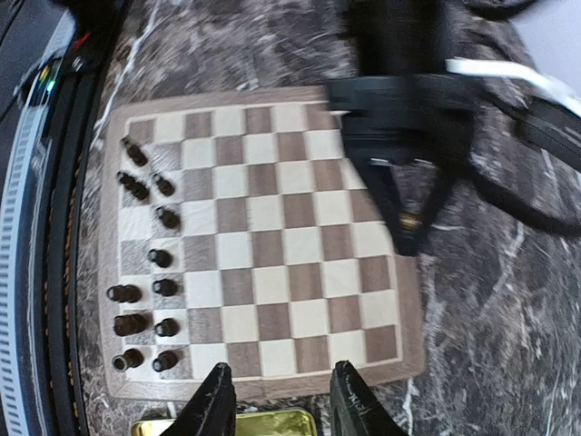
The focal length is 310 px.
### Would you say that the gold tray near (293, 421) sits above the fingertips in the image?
No.

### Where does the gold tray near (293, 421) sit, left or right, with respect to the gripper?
Aligning the TCP with the gold tray near (293, 421) requires a shift to the right.

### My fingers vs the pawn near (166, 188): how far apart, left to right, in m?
Centering the tool tip on the pawn near (166, 188) calls for a sideways translation of 0.103 m to the left.

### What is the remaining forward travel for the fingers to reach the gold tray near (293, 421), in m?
The approach-axis offset between the TCP and the gold tray near (293, 421) is 0.080 m.

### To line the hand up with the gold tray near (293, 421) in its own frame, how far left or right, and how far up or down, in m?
To line the gripper up with the gold tray near (293, 421) in its own frame, it should move 0.010 m to the right and 0.190 m down.

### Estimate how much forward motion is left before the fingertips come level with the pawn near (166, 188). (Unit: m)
The forward distance from the fingertips along the gripper's pointing direction to the pawn near (166, 188) is 0.185 m.

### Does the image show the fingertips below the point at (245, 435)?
No.

